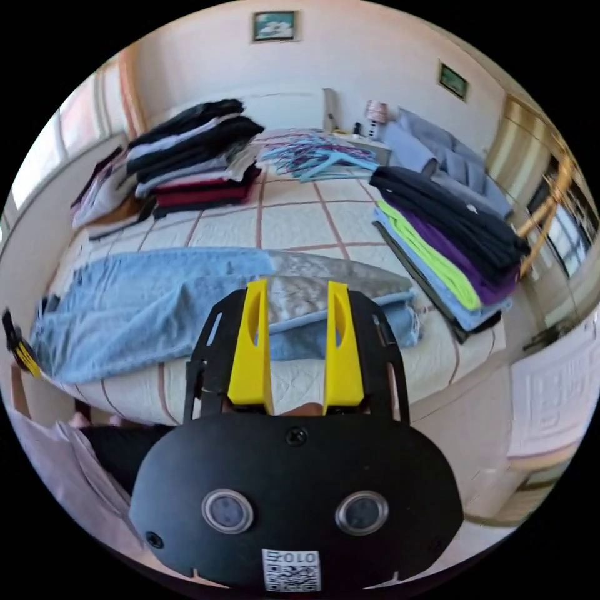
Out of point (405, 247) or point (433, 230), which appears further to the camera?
point (405, 247)

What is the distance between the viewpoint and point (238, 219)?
433 mm

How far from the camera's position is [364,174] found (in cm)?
63.1

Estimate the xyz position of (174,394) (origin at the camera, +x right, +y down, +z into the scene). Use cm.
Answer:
(-21.8, 15.2, 23.3)

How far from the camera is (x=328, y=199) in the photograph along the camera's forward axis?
49.7cm

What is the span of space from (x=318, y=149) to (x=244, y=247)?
68.9 centimetres

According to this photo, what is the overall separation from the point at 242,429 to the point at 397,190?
1.492 ft

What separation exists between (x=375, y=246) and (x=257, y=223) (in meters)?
0.310

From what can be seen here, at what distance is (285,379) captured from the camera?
0.833 feet

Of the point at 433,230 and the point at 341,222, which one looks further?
the point at 341,222

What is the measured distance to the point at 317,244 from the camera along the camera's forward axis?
0.389 metres

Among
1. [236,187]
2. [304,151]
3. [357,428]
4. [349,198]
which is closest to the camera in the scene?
[357,428]

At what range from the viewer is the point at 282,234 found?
40.3 cm

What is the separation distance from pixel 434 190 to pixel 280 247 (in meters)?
0.345

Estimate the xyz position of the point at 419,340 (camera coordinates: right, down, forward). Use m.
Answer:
(0.226, 0.067, 0.287)

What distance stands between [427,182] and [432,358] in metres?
0.350

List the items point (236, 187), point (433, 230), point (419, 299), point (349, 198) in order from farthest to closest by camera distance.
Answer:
point (349, 198)
point (236, 187)
point (419, 299)
point (433, 230)

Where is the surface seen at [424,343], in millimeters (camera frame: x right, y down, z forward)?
(239, 72, 285)

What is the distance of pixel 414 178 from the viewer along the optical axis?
0.852 ft

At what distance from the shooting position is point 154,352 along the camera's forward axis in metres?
0.242

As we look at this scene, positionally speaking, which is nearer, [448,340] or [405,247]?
[448,340]

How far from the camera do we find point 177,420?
235 mm

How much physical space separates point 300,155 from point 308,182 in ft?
0.671
